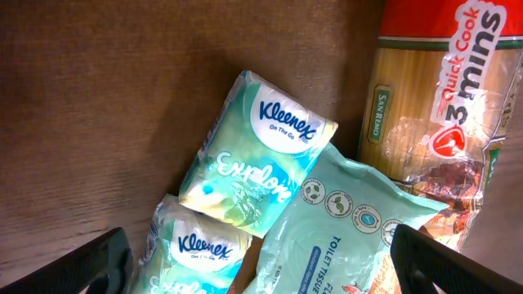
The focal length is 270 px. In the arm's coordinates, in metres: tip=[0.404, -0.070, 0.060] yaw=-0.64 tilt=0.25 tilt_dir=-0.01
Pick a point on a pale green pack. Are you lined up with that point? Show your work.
Pale green pack: pixel (331, 233)
Spot straight below the gripper: (245, 194)
Offset right in the picture: about 0.046 m
Offset up in the picture: about -0.027 m
Picture right, in the arm's axes = (cos(yaw), sin(yaw)) = (cos(-0.64), sin(-0.64)) = (0.802, -0.597)
Picture up, in the arm's axes = (-sin(yaw), cos(yaw)) = (0.597, 0.802)
Move = offset right * picture right + offset up * picture up = 0.046 * (0.802, -0.597) + (-0.027) * (0.597, 0.802) = (0.021, -0.049) m
New position = tip + move = (0.404, -0.070) + (0.021, -0.049) = (0.425, -0.119) m
Length of the move = sqrt(0.021^2 + (-0.049)^2) = 0.053 m
Lined up (within 0.02 m)? 0.053 >= 0.02, so no
